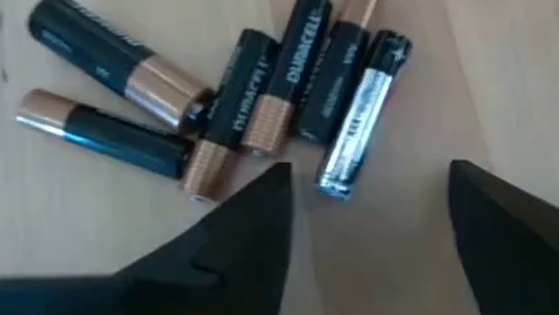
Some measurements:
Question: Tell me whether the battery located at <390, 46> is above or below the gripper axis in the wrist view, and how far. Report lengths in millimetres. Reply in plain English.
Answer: The vertical component of the battery located at <390, 46>'s offset from the gripper axis, in the wrist image, is 32 millimeters up.

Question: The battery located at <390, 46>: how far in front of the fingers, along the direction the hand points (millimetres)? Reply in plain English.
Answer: The battery located at <390, 46> lies ahead of the gripper tips, along the gripper axis, by 15 millimeters.

